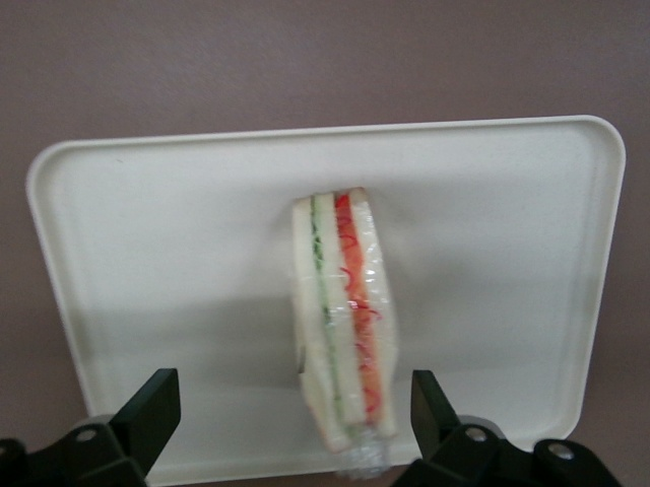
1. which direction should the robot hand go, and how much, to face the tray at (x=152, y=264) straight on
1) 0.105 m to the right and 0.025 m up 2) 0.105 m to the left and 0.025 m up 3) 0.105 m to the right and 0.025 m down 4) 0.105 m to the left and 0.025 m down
2
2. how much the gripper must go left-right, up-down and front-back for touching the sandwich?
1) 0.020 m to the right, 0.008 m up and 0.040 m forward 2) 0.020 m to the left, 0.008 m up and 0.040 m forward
1
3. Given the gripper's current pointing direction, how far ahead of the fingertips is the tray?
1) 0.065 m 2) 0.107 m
2
